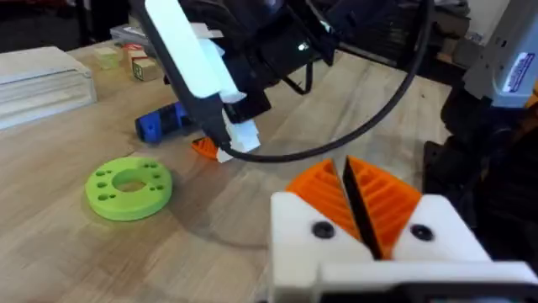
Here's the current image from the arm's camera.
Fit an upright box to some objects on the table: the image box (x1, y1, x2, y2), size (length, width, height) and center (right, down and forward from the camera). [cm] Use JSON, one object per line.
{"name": "green plastic ring", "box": [86, 157, 172, 221], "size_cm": [8.6, 8.0, 2.0], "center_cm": [-15.5, 4.4, 34.4]}

